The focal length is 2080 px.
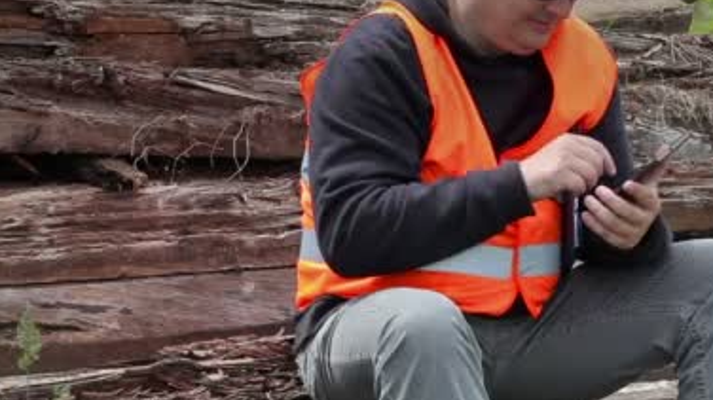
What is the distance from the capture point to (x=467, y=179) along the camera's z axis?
419 centimetres

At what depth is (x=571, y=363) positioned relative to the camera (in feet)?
14.8

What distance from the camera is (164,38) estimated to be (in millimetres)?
6402

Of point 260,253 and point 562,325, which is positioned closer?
point 562,325

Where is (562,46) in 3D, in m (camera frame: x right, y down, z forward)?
(0.45, -0.34, 4.56)

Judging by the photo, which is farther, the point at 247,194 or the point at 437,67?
the point at 247,194

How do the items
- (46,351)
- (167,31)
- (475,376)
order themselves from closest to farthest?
(475,376)
(46,351)
(167,31)

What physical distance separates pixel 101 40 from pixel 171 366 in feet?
5.85

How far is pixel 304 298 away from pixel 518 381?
51cm

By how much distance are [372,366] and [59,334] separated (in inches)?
55.8

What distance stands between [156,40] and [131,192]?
71cm

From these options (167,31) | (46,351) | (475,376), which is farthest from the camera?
(167,31)

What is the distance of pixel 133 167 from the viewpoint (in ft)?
19.5

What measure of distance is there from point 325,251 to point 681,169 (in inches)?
106

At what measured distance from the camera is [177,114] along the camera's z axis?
19.9 feet

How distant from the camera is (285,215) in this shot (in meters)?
5.98

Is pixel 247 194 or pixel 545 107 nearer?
pixel 545 107

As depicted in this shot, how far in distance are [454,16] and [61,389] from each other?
1.19m

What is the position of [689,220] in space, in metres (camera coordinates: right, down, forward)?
(1.06, 0.07, 6.58)

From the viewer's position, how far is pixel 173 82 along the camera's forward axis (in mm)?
6094

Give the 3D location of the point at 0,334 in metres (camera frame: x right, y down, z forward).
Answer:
(-0.90, 0.34, 5.33)

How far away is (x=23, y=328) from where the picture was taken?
419cm

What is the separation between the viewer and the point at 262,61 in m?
6.60
